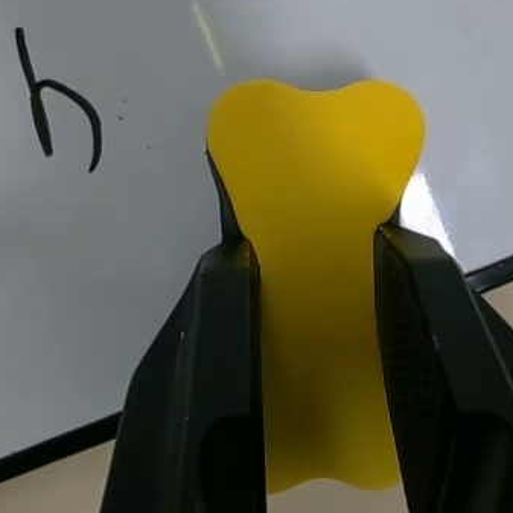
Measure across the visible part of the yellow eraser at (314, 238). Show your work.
Physical size ~ 6.0 cm
Edge pixels: (311, 480), (317, 92)
Apparent size = sqrt((317 - 311)**2 + (480 - 92)**2) = 388 px
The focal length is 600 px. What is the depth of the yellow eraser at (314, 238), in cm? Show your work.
Distance from the camera = focal length * physical size / apparent size = 600 * 6.0 / 388 = 9.3 cm
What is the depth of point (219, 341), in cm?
6.8
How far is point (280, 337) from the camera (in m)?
0.092
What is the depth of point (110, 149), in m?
0.115
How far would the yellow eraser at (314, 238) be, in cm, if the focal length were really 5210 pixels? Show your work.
Distance from the camera = focal length * physical size / apparent size = 5210 * 6.0 / 388 = 80.6 cm
